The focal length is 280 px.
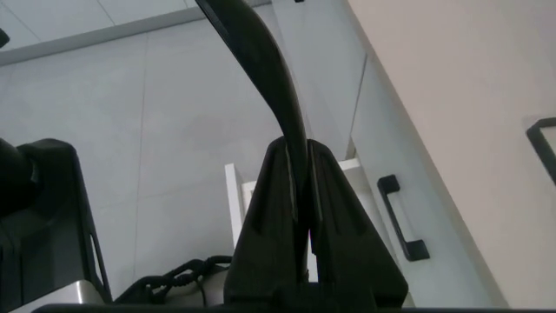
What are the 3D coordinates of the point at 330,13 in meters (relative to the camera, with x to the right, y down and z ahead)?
(0.086, -0.231, 0.461)

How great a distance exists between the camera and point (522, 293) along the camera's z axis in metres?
0.18

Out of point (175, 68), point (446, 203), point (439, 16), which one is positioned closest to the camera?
point (446, 203)

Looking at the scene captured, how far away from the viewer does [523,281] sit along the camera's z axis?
7.31 inches

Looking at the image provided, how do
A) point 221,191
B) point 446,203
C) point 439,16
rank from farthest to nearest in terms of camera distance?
1. point 221,191
2. point 439,16
3. point 446,203

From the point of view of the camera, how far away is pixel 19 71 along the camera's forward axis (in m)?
1.75

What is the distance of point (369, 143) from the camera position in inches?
16.39

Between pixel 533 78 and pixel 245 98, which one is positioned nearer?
pixel 533 78

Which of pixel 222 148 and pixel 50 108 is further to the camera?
pixel 50 108

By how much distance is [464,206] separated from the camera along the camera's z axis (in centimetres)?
21.2

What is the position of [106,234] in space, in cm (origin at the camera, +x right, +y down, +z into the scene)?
(-67.7, 31.3, 111.2)

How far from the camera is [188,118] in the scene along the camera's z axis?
4.229ft

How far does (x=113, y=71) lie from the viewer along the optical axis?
5.126ft

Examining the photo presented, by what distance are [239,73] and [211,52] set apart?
0.784 feet

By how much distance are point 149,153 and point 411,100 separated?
1.20 m

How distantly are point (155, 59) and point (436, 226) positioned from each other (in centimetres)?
160.7

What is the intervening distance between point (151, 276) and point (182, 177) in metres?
0.43

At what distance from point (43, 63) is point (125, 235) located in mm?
1377

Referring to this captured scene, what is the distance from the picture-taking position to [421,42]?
0.30 metres

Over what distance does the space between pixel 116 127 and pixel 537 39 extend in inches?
58.72

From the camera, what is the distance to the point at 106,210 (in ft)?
3.80

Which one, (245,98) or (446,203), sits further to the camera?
(245,98)

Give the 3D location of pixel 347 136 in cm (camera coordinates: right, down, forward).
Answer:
(13.1, -3.6, 53.8)
